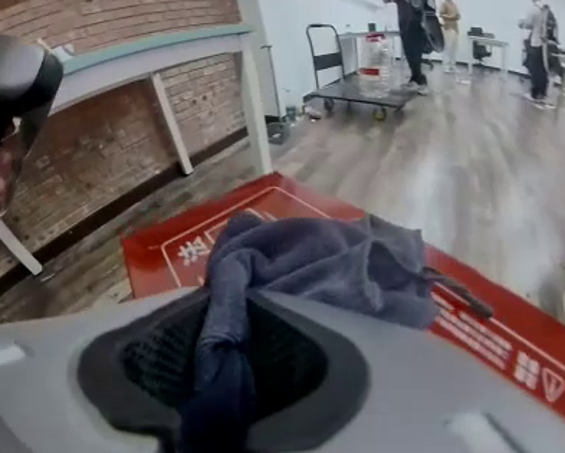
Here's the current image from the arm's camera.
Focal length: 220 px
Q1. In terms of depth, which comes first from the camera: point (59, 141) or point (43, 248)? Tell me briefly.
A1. Point (59, 141), by the look of it.

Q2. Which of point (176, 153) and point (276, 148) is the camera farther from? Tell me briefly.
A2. I'd go with point (276, 148).

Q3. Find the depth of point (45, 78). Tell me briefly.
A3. Maybe 0.035 m.

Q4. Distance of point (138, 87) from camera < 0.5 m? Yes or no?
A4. no

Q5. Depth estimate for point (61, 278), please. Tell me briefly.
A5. Looks like 0.748 m.

